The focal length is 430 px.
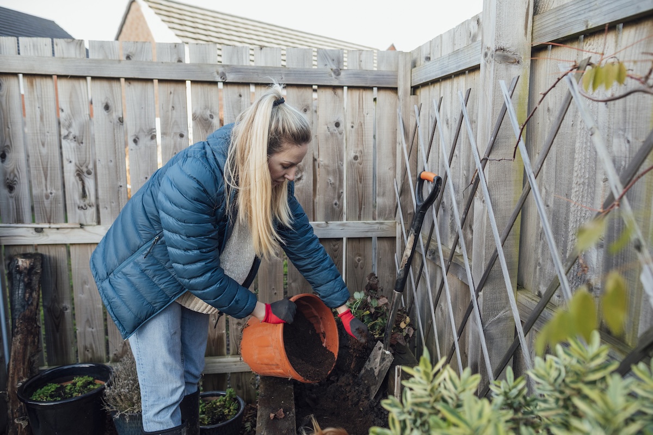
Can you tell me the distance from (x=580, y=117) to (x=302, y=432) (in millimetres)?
1627

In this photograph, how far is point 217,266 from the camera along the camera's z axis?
5.61 feet

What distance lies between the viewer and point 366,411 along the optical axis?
6.95 ft

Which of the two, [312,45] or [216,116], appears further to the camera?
[312,45]

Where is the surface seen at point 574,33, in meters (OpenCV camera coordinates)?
(0.71, -0.53, 1.24)

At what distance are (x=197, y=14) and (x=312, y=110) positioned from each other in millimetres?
5700

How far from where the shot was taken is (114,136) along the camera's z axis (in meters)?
2.53

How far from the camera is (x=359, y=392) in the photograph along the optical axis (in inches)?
86.7

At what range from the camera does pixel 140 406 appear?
2303 mm

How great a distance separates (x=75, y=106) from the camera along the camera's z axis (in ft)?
8.13

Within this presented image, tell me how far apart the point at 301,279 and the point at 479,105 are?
1.63 meters

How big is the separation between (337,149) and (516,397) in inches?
80.8

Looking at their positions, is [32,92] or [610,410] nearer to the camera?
[610,410]

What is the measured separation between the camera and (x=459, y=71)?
199 cm

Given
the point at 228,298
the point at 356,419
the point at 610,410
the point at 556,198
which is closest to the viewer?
the point at 610,410

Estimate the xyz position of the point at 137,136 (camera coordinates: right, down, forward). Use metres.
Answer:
(-1.10, -0.47, 2.53)

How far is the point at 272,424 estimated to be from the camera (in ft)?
6.35

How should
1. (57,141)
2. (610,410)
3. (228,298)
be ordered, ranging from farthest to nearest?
1. (57,141)
2. (228,298)
3. (610,410)

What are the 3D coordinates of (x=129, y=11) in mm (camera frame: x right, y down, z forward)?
(-6269, -6546, 13797)

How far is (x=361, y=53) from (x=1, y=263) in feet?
8.07

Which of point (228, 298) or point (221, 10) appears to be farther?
point (221, 10)

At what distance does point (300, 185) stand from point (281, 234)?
0.69 meters

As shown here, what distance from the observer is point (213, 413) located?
2.53 metres
